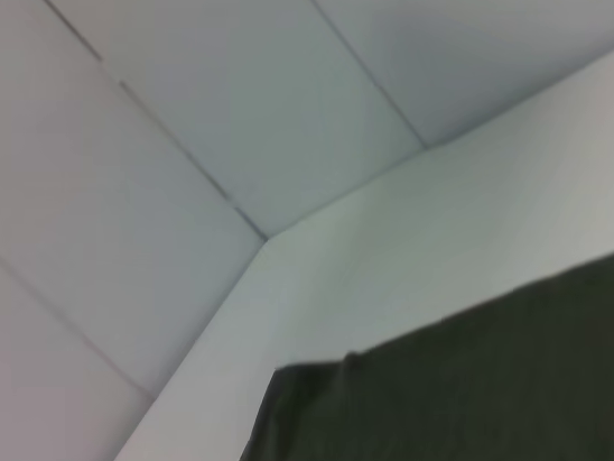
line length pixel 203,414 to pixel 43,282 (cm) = 33.6
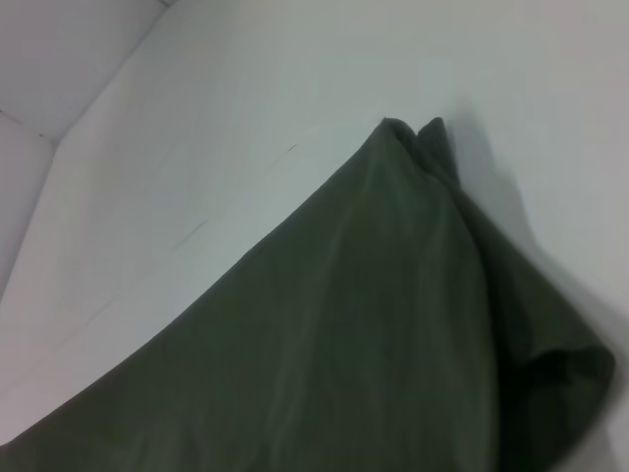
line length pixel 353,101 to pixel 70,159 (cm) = 80.0
